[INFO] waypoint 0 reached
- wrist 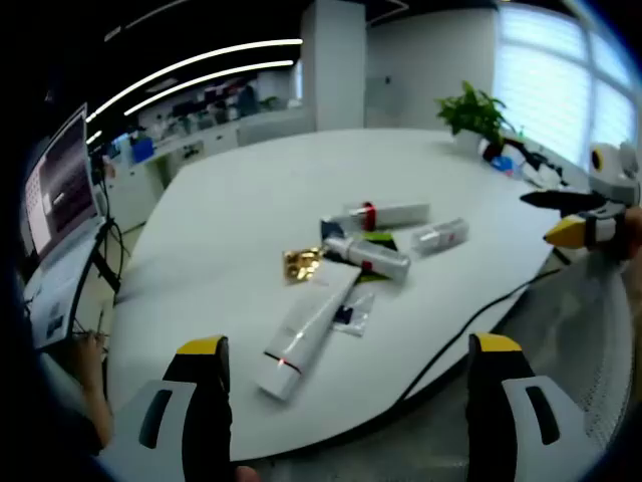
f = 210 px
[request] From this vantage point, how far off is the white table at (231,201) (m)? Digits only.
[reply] 0.475
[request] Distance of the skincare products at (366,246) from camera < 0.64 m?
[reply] Yes.
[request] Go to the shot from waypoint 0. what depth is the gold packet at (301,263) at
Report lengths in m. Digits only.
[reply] 0.309
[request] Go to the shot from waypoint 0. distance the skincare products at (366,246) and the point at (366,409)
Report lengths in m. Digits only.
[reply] 0.202
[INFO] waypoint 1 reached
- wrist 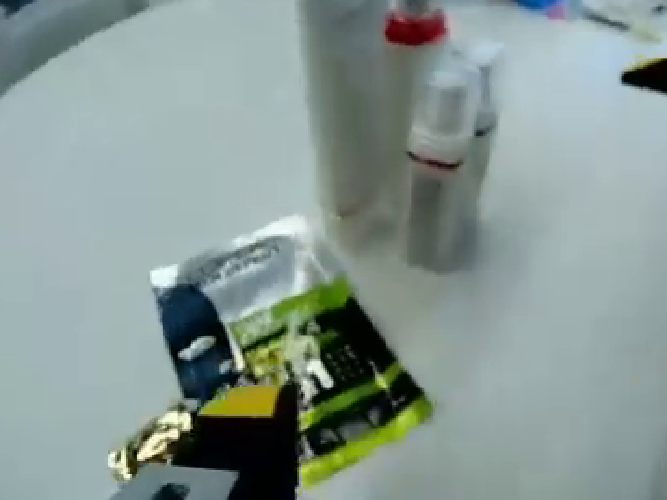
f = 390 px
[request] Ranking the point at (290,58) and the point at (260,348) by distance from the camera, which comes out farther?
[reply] point at (290,58)
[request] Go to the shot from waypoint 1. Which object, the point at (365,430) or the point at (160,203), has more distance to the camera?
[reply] point at (160,203)
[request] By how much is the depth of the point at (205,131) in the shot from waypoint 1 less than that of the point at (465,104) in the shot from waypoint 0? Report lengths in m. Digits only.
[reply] 0.338
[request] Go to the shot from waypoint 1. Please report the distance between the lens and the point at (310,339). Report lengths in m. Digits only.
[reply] 0.210
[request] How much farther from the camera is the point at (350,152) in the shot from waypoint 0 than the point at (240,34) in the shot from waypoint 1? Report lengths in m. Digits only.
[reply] 0.185
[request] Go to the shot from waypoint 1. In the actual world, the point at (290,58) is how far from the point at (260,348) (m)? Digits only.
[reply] 0.391
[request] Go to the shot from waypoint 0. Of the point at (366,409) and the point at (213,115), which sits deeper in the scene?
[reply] point at (213,115)
